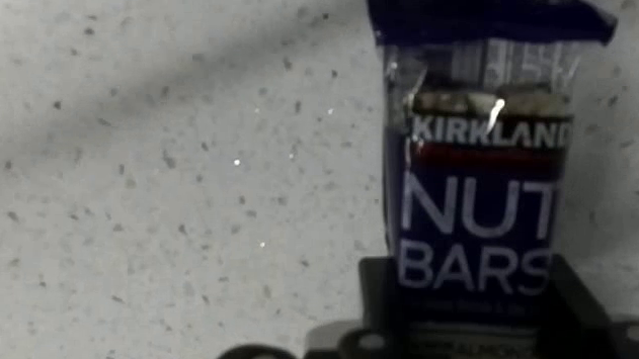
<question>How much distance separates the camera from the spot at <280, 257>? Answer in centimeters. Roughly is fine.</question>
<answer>20 centimeters.</answer>
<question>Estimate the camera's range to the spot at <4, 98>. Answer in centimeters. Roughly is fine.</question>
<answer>It's roughly 19 centimeters from the lens.</answer>
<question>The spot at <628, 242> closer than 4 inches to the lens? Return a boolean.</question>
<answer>false</answer>
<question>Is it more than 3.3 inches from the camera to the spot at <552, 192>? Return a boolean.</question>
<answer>true</answer>
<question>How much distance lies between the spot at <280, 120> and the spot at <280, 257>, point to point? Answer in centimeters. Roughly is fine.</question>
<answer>They're about 4 centimeters apart.</answer>
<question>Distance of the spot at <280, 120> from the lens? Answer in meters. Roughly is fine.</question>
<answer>It's roughly 0.19 meters from the lens.</answer>
